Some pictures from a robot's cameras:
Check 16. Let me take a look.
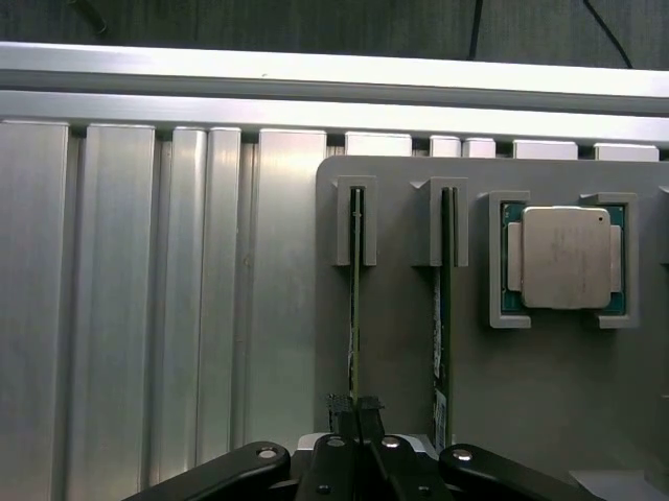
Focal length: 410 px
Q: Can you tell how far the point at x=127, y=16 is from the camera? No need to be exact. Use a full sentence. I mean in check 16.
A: Seen from the camera, the point at x=127, y=16 lies at a depth of 41 inches.
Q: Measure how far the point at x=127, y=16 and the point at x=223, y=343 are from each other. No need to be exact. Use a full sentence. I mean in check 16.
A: Measured point to point, the point at x=127, y=16 and the point at x=223, y=343 are 46 inches apart.
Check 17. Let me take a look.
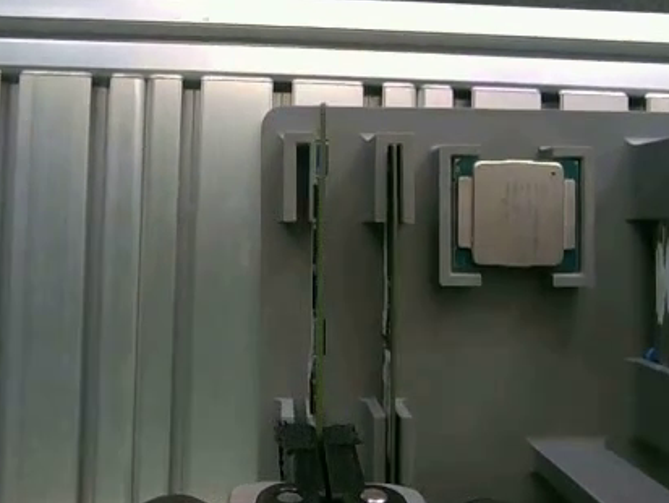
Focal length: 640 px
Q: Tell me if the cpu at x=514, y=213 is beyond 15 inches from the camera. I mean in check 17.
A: no
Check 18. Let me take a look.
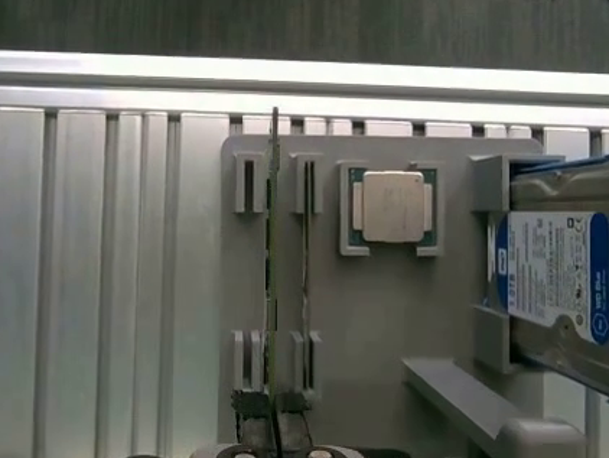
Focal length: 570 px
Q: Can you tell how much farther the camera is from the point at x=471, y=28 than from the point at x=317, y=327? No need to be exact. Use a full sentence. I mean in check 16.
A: The point at x=471, y=28 is more remote from the camera than the point at x=317, y=327 by 35 inches.
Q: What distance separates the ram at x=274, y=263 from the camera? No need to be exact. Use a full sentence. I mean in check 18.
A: The distance from the camera to the ram at x=274, y=263 is 14 inches.
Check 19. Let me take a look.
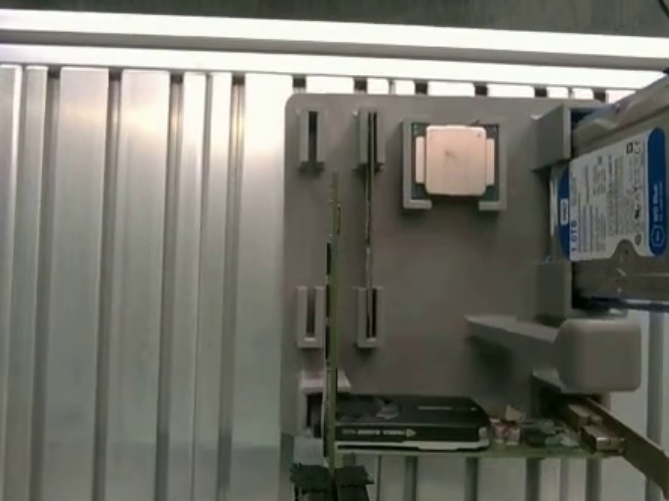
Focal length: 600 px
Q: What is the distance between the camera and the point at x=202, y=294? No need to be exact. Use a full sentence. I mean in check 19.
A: Looking through the camera, the point at x=202, y=294 is about 15 inches away.
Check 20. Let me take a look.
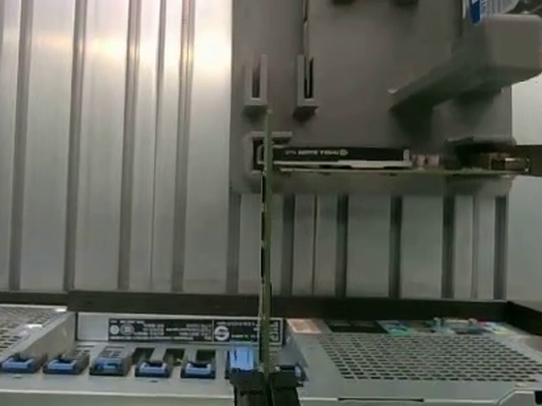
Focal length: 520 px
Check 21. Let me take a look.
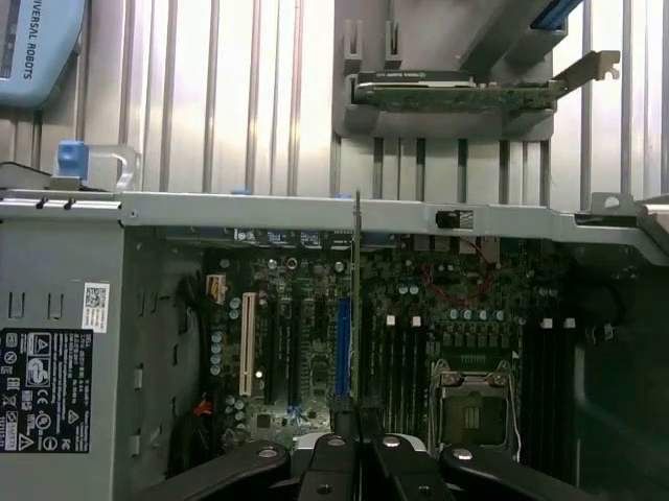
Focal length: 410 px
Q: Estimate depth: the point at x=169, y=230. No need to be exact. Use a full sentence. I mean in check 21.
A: Seen from the camera, the point at x=169, y=230 lies at a depth of 10 inches.
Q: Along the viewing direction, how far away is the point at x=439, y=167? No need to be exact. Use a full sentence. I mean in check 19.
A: The camera's distance to the point at x=439, y=167 comes out to 15 inches.
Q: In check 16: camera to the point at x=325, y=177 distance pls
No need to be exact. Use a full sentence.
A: By my estimate, the point at x=325, y=177 is 7 inches from the camera.
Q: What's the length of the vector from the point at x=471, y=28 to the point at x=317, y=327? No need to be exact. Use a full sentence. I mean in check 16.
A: The actual distance between the point at x=471, y=28 and the point at x=317, y=327 is close to 46 inches.
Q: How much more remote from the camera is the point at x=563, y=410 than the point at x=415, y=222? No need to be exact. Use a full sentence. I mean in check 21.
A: Along the optical axis, the point at x=563, y=410 lies beyond the point at x=415, y=222 by 6 inches.
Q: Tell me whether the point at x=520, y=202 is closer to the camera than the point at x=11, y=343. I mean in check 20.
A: no
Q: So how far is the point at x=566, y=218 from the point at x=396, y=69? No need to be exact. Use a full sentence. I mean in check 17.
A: A string stretched from the point at x=566, y=218 to the point at x=396, y=69 would measure 4 inches.
